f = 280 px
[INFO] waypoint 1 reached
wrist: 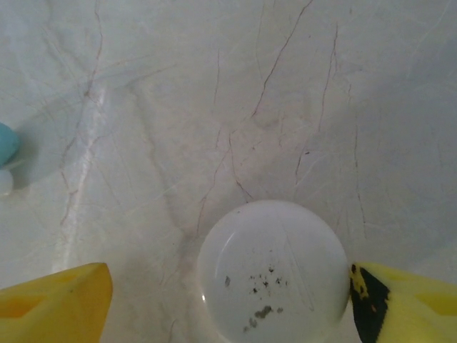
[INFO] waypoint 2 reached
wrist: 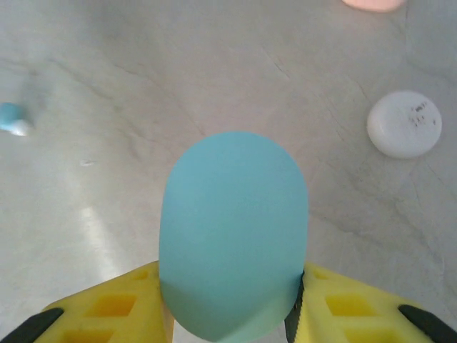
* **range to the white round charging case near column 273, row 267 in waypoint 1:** 3.3 in.
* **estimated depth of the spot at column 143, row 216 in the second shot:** 8.3 in.
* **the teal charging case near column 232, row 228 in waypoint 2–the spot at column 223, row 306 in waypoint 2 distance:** 0.8 in.
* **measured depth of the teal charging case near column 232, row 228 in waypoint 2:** 2.9 in.
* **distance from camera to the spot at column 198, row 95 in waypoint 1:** 4.4 in.
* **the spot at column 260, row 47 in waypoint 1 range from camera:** 4.6 in.
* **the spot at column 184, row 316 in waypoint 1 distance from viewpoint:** 4.0 in.
